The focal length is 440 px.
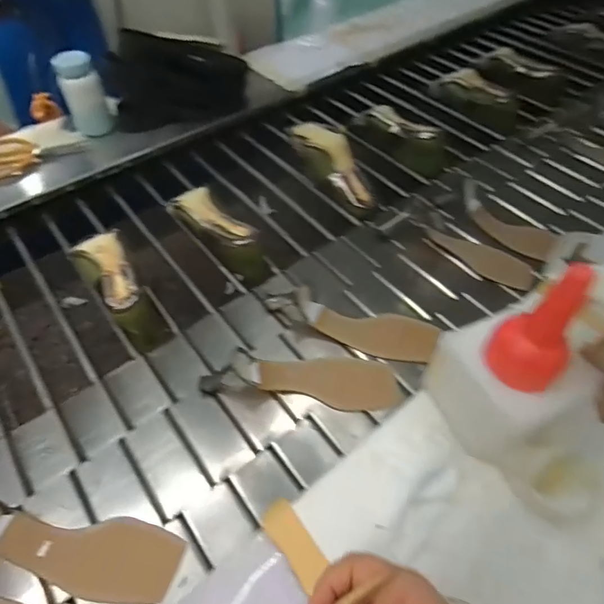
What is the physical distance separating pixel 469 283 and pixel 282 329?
1.034ft

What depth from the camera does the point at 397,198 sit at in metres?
0.85

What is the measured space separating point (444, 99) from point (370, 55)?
0.26 metres

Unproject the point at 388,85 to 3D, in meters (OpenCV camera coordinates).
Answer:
(0.229, -0.575, 1.163)

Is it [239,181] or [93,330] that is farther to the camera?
[239,181]

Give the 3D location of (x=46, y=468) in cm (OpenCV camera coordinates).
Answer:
(-31.2, 20.4, 53.6)

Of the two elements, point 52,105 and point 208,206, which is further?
point 52,105

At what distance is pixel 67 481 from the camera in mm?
524

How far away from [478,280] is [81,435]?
2.031 ft

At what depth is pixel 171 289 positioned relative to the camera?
90.8 centimetres

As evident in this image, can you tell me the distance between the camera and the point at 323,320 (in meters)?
0.66

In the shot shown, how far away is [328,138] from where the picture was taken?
822mm

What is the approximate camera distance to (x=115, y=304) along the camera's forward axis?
60.6 cm

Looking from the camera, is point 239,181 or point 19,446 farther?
point 239,181

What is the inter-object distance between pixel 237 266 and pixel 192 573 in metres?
0.45

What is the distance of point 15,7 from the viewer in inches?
37.70

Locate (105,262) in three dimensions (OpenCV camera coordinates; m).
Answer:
(-0.293, -0.059, 0.654)

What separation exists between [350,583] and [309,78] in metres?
1.02

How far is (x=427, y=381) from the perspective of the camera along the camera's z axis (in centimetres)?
52.0

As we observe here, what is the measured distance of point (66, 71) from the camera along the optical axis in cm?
80.2

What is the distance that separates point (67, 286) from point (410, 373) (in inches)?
29.88

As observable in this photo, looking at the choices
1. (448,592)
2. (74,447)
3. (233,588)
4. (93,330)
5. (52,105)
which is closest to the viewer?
(448,592)

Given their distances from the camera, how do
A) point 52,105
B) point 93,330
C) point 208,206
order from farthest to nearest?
point 52,105 > point 93,330 > point 208,206
